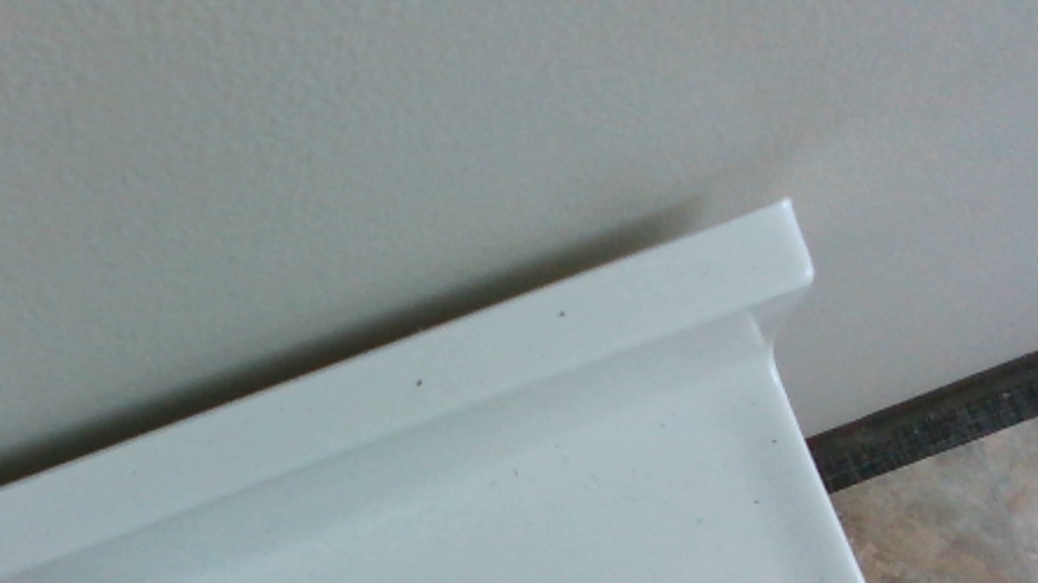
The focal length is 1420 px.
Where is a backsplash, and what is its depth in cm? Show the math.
Position in the image: (317, 439)
Opposite edges: (185, 419), (214, 499)
Size in pixels = sqrt((214 - 185)^2 + (499 - 419)^2) = 85 px
Physical size: about 1.7 cm
Distance from the camera = focal length * physical size / size in pixels = 1420 * 1.7 / 85 = 28.4 cm
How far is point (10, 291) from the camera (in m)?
0.213
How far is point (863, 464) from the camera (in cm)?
131.5
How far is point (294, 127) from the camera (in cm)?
19.3
